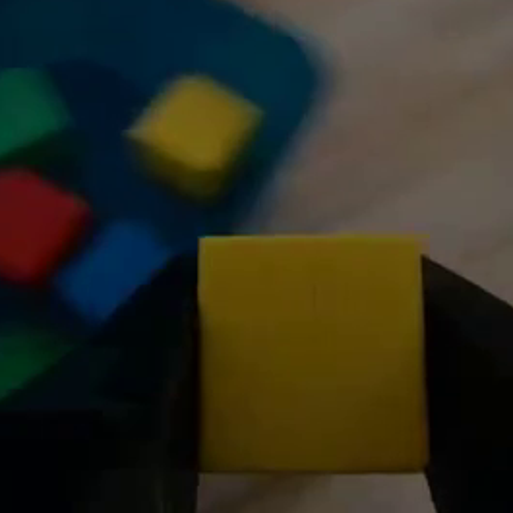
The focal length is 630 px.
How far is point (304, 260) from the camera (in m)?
0.083
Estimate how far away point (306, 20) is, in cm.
27.7
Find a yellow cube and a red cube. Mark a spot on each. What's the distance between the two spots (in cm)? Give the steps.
Yellow cube: at (310, 301), depth ≈ 8.2 cm
Red cube: at (22, 223), depth ≈ 19.0 cm
Difference in the image plane ≈ 7.7 cm
Depth difference = 19.0 - 8.2 = 10.8 cm
Total distance = √(difference in the image plane² + depth difference²) = √(7.7² + 10.8²) = 13.3 cm
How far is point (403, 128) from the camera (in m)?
0.256
